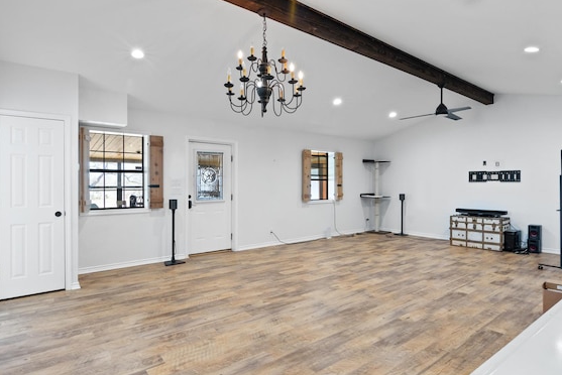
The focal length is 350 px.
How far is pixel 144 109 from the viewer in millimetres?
5650

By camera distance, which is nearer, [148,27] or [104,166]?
[148,27]

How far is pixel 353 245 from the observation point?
7.43m

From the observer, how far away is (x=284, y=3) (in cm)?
326

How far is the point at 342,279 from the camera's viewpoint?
4854mm

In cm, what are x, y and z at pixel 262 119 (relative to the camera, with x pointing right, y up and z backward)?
(-35, 131, -677)

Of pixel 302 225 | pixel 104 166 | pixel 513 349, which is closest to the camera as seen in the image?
pixel 513 349

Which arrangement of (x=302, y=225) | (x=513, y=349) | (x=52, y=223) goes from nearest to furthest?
(x=513, y=349) → (x=52, y=223) → (x=302, y=225)

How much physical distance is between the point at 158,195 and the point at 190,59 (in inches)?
92.2

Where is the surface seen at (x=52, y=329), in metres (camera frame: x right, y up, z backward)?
(-2.11, -1.31, -3.29)

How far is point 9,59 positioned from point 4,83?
27 centimetres

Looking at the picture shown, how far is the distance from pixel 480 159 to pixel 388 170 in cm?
225

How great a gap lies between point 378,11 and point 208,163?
4.12 meters

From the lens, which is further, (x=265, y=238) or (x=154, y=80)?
(x=265, y=238)

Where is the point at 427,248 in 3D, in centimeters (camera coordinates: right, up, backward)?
(292, -121, -708)

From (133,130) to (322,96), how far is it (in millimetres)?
3157

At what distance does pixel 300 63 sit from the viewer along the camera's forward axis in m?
4.82

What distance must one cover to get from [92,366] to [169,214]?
3476 millimetres

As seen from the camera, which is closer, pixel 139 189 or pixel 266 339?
pixel 266 339

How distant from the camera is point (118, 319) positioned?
3.50 metres

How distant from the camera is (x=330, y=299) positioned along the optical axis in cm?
405

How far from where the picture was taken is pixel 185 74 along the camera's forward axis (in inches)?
187

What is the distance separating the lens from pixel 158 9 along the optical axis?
3.35 m
